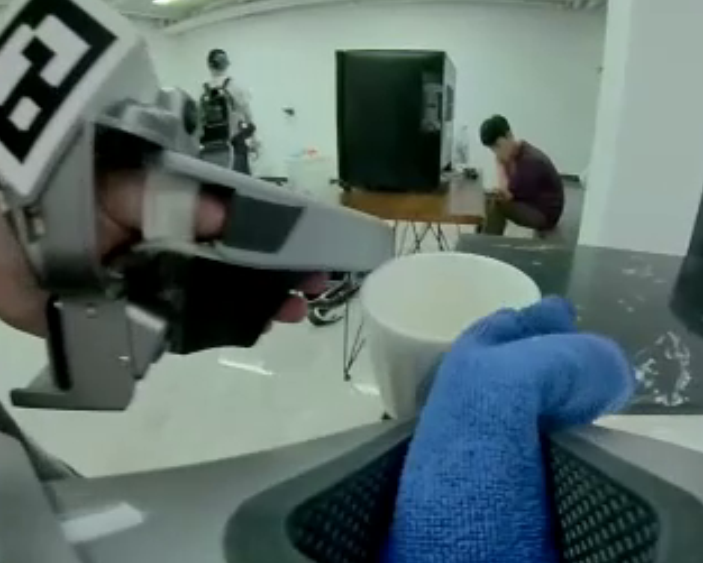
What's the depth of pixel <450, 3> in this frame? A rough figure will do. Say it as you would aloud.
three hundred fourteen centimetres

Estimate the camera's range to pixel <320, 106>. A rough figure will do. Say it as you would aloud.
four hundred forty-two centimetres

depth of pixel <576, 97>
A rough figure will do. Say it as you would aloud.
three hundred centimetres

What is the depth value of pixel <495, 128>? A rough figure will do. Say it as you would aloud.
one hundred seventy-seven centimetres

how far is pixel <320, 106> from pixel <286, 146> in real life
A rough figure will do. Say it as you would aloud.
eighty centimetres

